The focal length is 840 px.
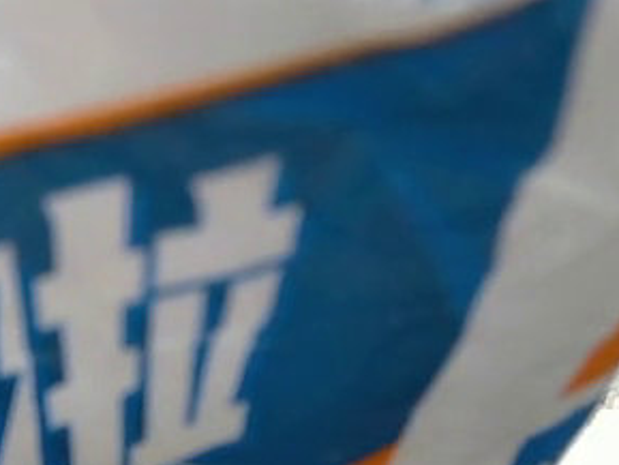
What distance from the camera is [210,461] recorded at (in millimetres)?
51

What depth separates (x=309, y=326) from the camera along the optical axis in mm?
48

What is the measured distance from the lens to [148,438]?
1.93 inches

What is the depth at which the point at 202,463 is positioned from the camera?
51 mm

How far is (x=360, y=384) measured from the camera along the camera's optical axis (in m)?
0.051

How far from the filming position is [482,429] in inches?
2.22

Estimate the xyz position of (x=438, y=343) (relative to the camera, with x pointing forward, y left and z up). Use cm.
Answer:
(5.1, -0.7, -0.7)

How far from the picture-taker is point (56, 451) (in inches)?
1.90

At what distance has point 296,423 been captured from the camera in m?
0.051

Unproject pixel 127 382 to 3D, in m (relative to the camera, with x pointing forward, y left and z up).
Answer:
(0.047, 0.010, -0.009)

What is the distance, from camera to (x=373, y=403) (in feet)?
0.169

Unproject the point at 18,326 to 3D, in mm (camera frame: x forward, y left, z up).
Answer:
(45, 16, -5)
